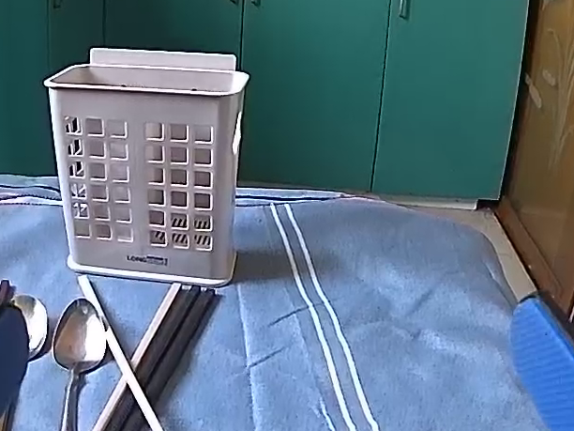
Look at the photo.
Which direction, right or left, would a robot push the single white chopstick at (143, 399) to get it to the blue cloth at (328, 374)?
A. left
B. right
B
Is the white slotted utensil holder at (150, 177) broader than 0.3 meters?
A. Yes
B. No
B
Which direction in the image, down or up, should the blue cloth at (328, 374) be moved toward the white slotted utensil holder at (150, 177)?
A. down
B. up
B
in this photo, which way does the white slotted utensil holder at (150, 177) have to slide to end up at the blue cloth at (328, 374): right or left?
A. right
B. left
A
The silver spoon at (75, 374): which way does the blue cloth at (328, 374) have to move to get there, right or left?
A. right
B. left
B
